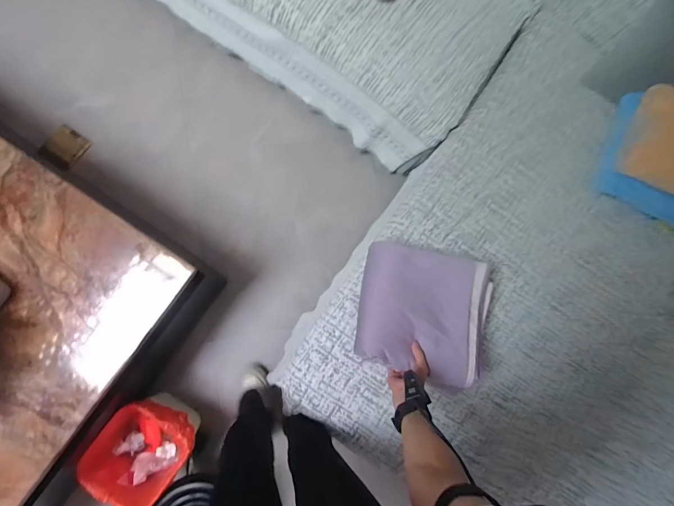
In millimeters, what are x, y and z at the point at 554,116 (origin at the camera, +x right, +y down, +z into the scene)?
(612, -383, 960)

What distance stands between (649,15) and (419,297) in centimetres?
95.7

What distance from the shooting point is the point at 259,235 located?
1.26 m

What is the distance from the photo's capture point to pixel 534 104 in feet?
3.22

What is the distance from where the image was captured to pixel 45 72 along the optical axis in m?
1.26

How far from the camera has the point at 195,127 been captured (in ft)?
4.30

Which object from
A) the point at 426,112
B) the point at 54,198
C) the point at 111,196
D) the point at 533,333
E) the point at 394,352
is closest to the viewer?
the point at 394,352

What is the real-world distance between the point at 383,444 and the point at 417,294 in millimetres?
388

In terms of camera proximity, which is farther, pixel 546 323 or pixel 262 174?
pixel 262 174

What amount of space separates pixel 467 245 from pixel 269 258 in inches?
27.25

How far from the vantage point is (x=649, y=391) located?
0.95 m

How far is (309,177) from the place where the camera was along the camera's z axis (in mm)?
1329

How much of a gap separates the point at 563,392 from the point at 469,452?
11.89 inches

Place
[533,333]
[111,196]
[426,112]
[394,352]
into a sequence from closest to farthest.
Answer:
[394,352], [533,333], [426,112], [111,196]

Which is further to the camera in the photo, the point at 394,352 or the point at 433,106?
the point at 433,106

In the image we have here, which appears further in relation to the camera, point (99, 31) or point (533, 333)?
point (99, 31)

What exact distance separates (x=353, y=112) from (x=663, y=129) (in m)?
0.92

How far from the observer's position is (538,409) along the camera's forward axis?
88.2 cm

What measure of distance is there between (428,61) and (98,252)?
0.99 meters

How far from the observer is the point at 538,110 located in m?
0.97

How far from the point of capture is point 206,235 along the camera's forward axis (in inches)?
48.82

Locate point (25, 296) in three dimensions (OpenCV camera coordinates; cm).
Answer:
(-70.4, 9.8, 77.2)

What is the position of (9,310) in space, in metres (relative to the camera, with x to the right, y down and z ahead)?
(-0.738, 0.130, 0.769)
